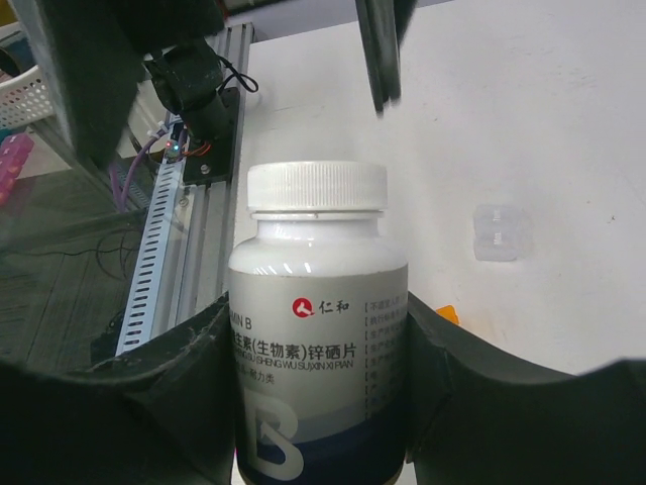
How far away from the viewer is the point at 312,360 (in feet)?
0.300

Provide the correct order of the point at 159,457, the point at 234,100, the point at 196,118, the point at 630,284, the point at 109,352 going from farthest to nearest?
the point at 234,100
the point at 196,118
the point at 109,352
the point at 630,284
the point at 159,457

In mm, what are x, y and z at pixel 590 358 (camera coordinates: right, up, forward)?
(228, -97, 333)

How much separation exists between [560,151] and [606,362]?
24.9cm

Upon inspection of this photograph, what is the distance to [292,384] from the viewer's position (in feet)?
0.304

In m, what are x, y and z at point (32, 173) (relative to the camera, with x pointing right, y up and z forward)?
(-0.475, 0.117, 0.632)

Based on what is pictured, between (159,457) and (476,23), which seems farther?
(476,23)

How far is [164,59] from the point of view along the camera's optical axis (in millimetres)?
456

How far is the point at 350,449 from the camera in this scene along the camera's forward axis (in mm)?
96

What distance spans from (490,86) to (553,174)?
172 mm

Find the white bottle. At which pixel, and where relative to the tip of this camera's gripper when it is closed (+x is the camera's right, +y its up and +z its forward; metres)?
(318, 344), offset (0.000, -0.005, -0.058)

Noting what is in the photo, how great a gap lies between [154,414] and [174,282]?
425 millimetres

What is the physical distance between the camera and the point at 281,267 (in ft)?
0.298

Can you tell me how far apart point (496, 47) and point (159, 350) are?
661mm

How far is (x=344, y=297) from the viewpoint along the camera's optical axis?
91mm

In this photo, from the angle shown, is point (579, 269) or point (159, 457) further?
point (579, 269)

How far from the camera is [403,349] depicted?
11.0 centimetres

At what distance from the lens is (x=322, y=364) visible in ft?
0.301
